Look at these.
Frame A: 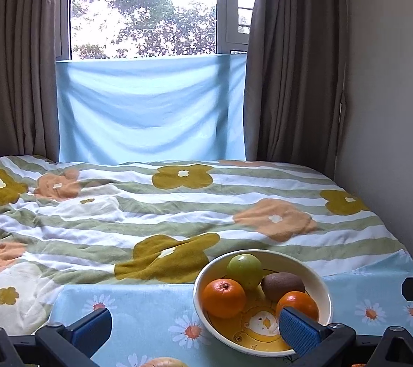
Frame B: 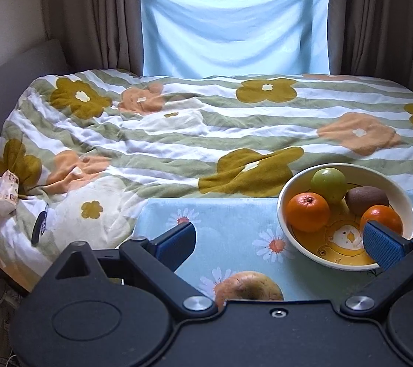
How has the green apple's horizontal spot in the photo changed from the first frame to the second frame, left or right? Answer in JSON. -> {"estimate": "right"}
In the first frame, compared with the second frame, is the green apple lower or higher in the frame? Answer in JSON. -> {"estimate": "lower"}
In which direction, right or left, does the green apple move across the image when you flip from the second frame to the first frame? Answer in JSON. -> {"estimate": "left"}
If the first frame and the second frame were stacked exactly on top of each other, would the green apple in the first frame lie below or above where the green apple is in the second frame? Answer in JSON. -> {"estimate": "below"}
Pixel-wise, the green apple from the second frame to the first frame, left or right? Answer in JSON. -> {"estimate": "left"}
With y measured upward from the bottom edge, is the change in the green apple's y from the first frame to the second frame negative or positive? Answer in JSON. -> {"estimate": "positive"}
